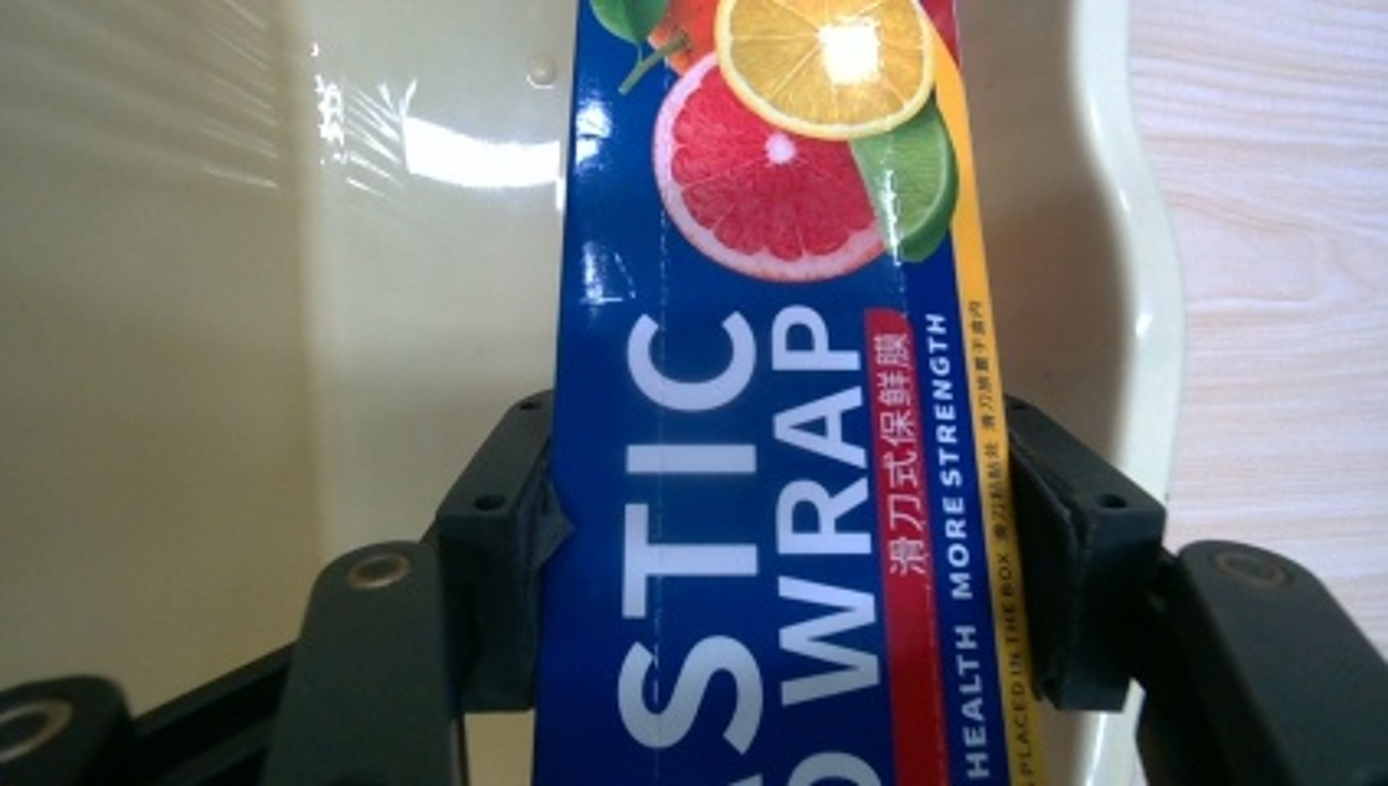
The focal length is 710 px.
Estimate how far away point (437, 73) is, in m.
0.206
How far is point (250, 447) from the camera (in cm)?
17.6
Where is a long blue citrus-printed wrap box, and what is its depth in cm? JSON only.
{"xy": [787, 614], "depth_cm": 7.8}
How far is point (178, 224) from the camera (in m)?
0.146
